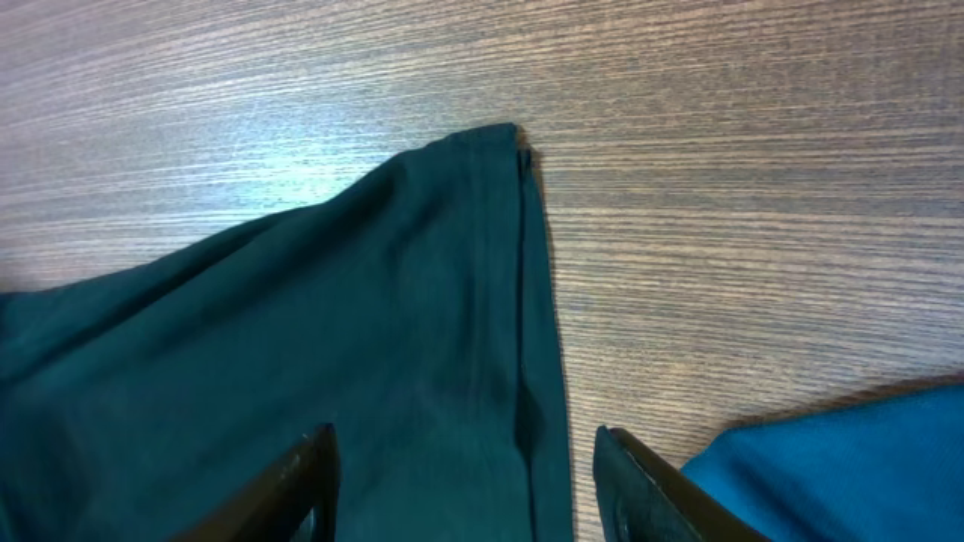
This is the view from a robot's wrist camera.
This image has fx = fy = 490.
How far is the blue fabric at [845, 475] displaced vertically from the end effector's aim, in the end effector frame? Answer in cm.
In the tool frame, the up-or-down offset from the tool line to the blue fabric at [845, 475] is 4.8cm down.

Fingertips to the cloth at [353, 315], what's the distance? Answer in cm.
From the end effector fingertips to the cloth at [353, 315] it is 13.6cm.

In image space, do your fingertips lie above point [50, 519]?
Yes.

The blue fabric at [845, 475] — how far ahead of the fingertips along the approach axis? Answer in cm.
The remaining forward travel before the fingers are even with the blue fabric at [845, 475] is 3.8cm.

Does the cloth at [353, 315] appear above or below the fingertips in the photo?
The cloth at [353, 315] appears above the fingertips in the photo.

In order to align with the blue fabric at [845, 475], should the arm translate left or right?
To reach the blue fabric at [845, 475], the hand has to go right.

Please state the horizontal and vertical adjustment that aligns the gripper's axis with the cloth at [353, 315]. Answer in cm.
Aligning the claw with the cloth at [353, 315] in the gripper frame takes 5.6cm left and 3.8cm down.

